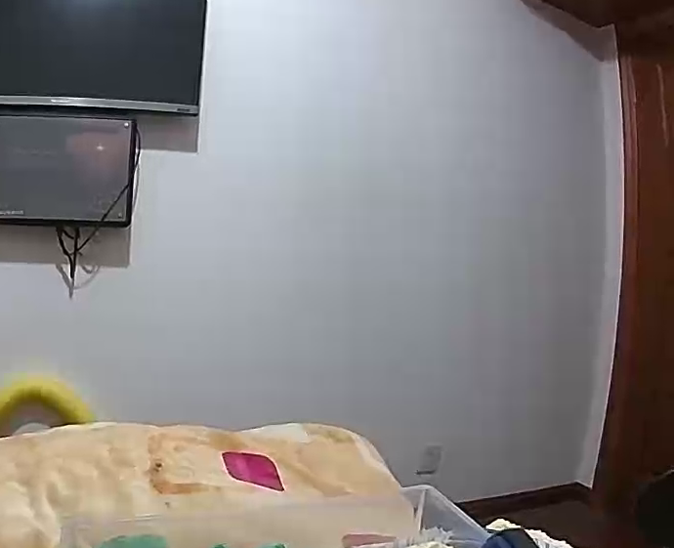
I want to know how far the point at (106, 159) is from the camera. -> 4.7 feet
I want to know how far the point at (121, 190) is from the camera. -> 4.8 feet
I want to know how far the point at (672, 220) is from the camera. -> 6.9 feet
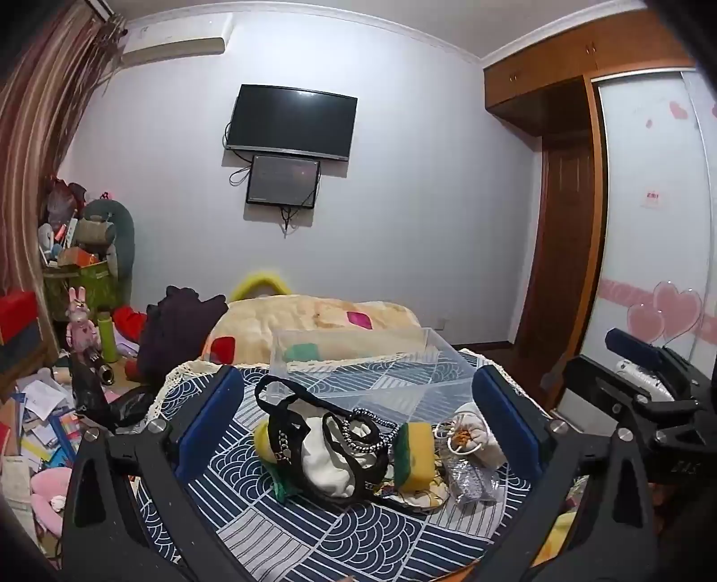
I want to know how far the point at (173, 425) is from the camera. -> 0.2 feet
I want to know how far the point at (321, 383) is from the camera. -> 1.3 feet
I want to know how far the point at (480, 186) is from the camera. -> 6.1 feet
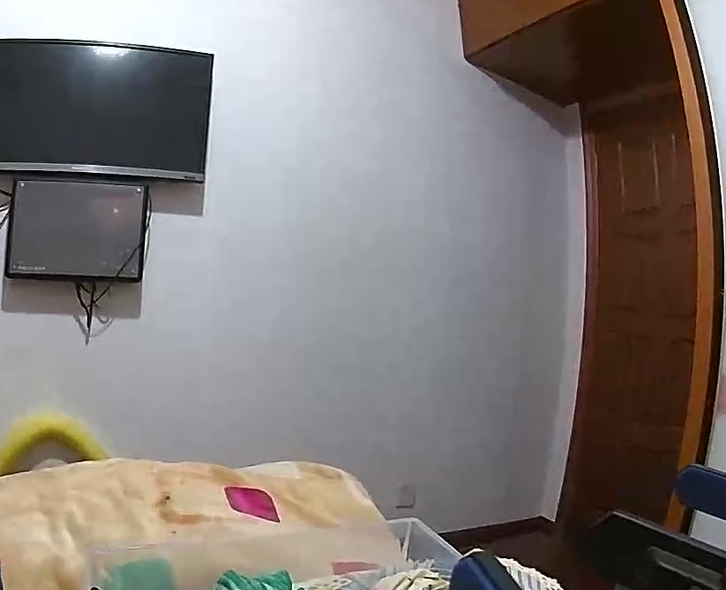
I want to know how far the point at (557, 120) is from the camera. -> 8.2 feet
I want to know how far the point at (362, 136) is from the camera. -> 6.3 feet
I want to know how far the point at (411, 543) is from the camera. -> 1.3 feet
